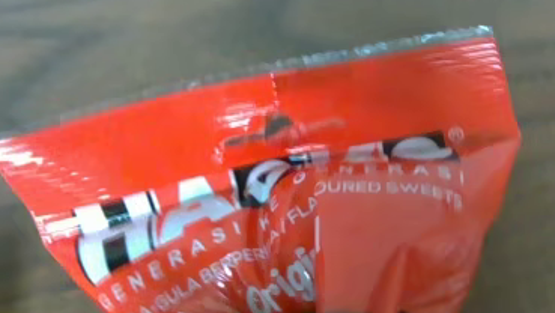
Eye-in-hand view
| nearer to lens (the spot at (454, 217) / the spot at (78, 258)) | the spot at (454, 217) |
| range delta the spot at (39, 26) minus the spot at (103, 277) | 0.082 meters |
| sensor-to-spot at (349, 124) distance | 0.112 meters |
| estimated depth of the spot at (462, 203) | 0.103 meters |
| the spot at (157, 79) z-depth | 0.182 meters |
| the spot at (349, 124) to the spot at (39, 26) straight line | 0.148 meters |
